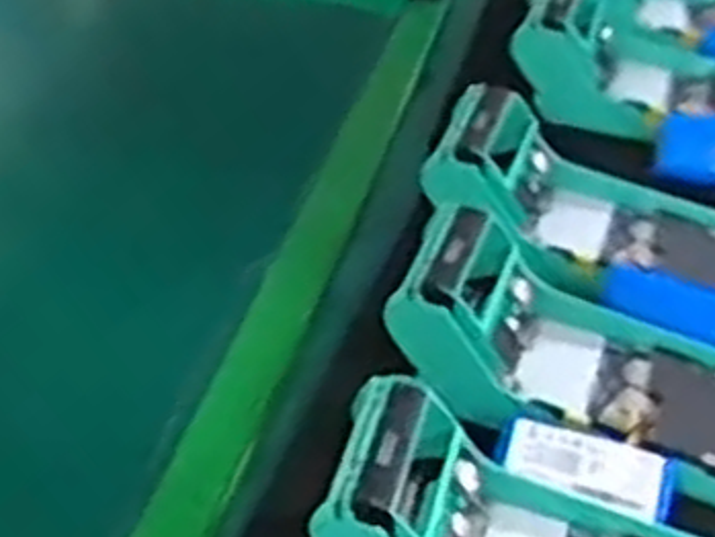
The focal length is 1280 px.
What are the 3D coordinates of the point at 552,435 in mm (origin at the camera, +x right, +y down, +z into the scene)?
(77, 67, 543)

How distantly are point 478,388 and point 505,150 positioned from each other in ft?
0.565

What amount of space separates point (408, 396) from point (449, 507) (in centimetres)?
4.4

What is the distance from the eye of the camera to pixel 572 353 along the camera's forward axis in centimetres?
61.4

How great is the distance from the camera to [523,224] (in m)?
0.655

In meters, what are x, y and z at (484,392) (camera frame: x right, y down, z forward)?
(0.052, 0.052, 0.562)

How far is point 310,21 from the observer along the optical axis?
2.790 feet

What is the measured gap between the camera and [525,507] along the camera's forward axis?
530 mm

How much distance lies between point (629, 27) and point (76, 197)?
35.8 cm

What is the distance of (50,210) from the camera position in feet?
2.466

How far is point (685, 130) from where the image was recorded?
2.456 feet

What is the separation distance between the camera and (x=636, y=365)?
1.984ft

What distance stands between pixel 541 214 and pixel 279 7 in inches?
10.43

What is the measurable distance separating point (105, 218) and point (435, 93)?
21.0 centimetres

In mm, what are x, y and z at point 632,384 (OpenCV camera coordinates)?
(119, 50, 597)

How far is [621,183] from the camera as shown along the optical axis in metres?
0.690

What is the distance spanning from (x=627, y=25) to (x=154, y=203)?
0.315 m

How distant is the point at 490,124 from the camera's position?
2.124 ft
